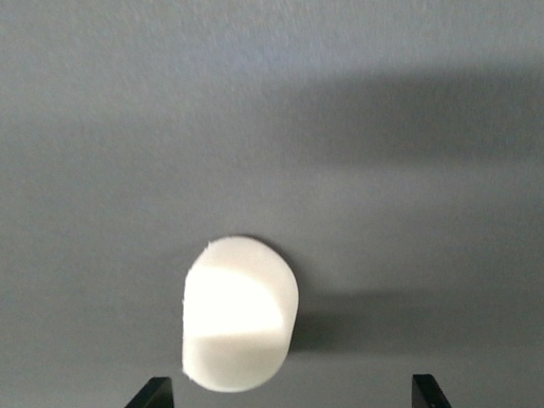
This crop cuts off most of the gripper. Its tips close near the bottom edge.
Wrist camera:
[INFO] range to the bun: 15.8 centimeters
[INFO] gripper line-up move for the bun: 2.0 centimeters to the left; 3.7 centimeters up
